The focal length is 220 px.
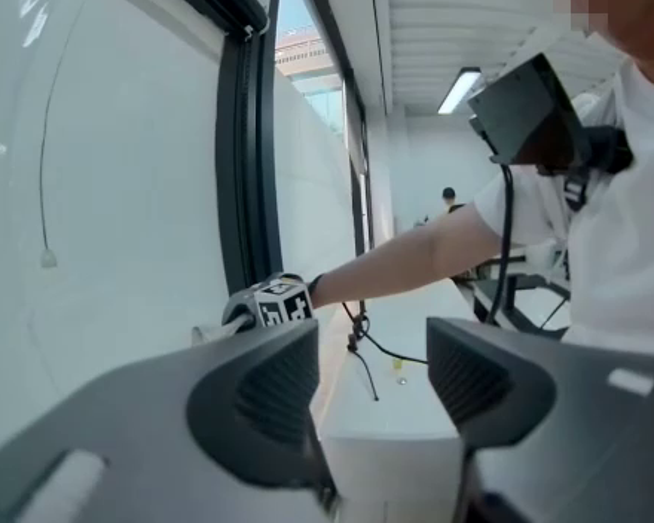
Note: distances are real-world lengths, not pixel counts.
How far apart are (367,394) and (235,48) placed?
1003 mm

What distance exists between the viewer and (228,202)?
0.417m

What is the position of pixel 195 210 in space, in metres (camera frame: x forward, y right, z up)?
(0.370, -0.236, 0.082)

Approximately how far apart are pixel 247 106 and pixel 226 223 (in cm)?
23.9

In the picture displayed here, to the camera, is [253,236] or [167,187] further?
[253,236]

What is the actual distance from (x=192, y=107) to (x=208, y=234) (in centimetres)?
23.4

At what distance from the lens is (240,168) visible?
15.98 inches

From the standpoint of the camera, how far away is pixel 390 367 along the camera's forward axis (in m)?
0.784

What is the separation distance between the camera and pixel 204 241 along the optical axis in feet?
1.302

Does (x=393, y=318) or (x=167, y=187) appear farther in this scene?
(x=393, y=318)

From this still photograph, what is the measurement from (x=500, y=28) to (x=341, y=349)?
8.573ft

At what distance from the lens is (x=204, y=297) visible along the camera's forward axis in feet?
1.328

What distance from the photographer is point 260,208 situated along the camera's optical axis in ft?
1.463

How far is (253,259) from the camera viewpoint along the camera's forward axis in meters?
0.457

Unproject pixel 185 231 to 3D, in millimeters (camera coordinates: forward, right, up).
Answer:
(355, -241, 42)

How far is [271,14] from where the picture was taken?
1.066 ft

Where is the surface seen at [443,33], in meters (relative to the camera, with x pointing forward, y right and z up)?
(1.103, 0.951, 1.892)

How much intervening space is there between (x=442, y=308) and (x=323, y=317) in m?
0.624

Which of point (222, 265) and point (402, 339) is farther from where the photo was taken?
point (402, 339)

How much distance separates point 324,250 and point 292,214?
30.2 centimetres

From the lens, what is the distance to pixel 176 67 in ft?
0.844
